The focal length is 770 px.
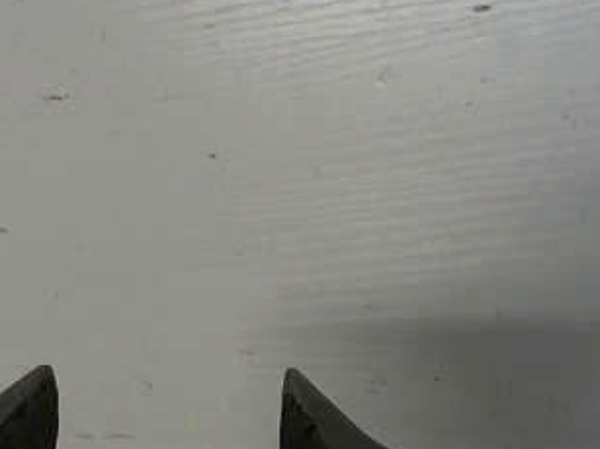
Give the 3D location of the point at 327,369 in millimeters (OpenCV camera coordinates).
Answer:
(9, 52, 273)

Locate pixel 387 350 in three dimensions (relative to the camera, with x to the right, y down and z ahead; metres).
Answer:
(0.030, 0.043, 0.265)

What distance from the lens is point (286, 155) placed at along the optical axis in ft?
0.859

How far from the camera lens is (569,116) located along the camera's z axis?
0.235 meters

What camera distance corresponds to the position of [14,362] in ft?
1.036

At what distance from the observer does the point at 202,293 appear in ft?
0.924

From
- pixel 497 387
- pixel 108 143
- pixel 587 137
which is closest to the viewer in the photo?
pixel 587 137

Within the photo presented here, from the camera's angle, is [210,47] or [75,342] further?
[75,342]

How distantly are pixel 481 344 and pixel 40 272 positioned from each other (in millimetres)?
172

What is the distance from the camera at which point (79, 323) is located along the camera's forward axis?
0.301m

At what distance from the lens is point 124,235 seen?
28.7cm

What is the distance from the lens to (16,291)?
1.009 feet

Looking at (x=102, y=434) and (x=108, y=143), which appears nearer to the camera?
(x=108, y=143)

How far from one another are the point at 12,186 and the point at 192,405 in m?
0.113

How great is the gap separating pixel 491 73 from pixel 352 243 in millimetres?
67

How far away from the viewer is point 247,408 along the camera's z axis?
0.939 ft

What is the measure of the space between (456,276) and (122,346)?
13.2 centimetres

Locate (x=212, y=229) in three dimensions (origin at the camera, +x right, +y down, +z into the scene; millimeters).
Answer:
(-32, 2, 275)

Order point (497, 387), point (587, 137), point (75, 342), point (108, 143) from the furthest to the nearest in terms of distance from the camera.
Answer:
1. point (75, 342)
2. point (108, 143)
3. point (497, 387)
4. point (587, 137)

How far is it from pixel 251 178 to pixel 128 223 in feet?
0.174

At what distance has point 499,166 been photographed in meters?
0.243

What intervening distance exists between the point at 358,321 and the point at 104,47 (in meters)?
0.132

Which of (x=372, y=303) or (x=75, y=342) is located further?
(x=75, y=342)
